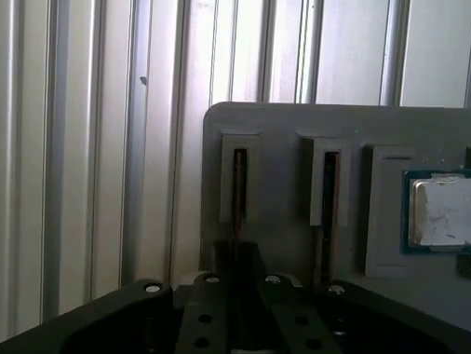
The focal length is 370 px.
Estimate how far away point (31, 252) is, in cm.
18.3
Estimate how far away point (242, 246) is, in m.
0.162
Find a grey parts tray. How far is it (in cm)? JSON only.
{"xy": [378, 144], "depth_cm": 15.9}
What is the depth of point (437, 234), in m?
0.155
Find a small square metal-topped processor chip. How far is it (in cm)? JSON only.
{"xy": [444, 204], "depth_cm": 15.3}
